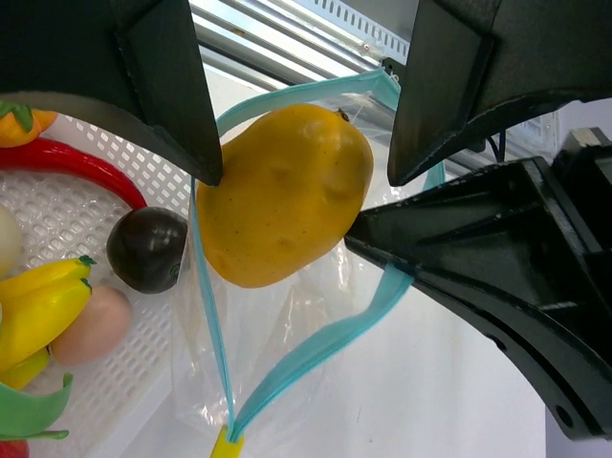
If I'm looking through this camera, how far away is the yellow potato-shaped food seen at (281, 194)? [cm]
Estimated at 13.9 cm.
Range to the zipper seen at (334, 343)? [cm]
Somewhere near 14.6 cm.
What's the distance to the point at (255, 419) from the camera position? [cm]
Its depth is about 34.1 cm.
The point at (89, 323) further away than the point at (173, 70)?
yes
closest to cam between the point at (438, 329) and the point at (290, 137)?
the point at (290, 137)
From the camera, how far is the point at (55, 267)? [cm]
About 24.5 cm.
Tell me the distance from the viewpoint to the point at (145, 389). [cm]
Roughly 21.3 cm from the viewpoint.
